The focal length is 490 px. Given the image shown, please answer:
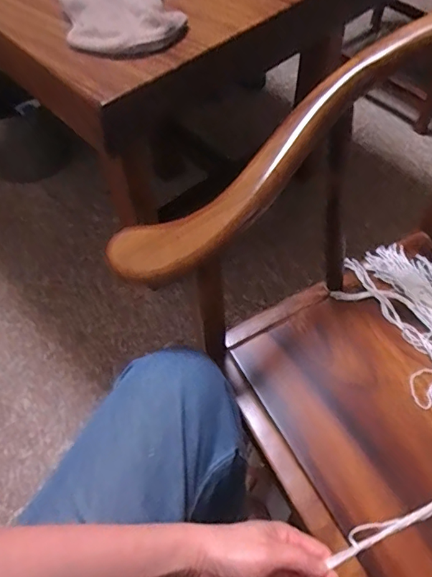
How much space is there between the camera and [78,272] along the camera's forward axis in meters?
1.391

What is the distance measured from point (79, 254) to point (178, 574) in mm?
1122

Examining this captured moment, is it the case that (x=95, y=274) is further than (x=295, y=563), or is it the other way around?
(x=95, y=274)

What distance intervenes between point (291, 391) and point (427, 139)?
127.9 cm

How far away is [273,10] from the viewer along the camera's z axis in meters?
0.516

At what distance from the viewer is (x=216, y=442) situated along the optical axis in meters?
0.499

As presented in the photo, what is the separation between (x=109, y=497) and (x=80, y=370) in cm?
80.8

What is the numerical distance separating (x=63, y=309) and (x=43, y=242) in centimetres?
25.0

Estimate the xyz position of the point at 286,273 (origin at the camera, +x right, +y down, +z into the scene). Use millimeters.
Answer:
(189, -40, 1317)

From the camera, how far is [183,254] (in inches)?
18.20

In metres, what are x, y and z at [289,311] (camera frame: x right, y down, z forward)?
(0.105, 0.033, 0.707)

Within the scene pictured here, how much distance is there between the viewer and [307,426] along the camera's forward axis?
2.041ft

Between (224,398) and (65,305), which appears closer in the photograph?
(224,398)

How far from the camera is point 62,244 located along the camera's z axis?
4.758 ft

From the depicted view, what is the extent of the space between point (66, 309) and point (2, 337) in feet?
0.564

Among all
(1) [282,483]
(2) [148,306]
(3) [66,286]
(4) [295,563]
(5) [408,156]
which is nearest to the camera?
(4) [295,563]

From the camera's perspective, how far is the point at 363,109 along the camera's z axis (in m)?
1.514

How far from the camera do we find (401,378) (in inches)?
25.02

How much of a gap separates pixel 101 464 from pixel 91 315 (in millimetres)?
896

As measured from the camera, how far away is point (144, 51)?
18.81 inches

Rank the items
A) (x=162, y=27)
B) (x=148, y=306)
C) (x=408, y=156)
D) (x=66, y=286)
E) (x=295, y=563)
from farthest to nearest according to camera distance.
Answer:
(x=408, y=156)
(x=66, y=286)
(x=148, y=306)
(x=162, y=27)
(x=295, y=563)

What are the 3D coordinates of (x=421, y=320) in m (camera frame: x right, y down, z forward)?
(0.283, 0.044, 0.678)

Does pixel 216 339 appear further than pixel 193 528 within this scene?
Yes
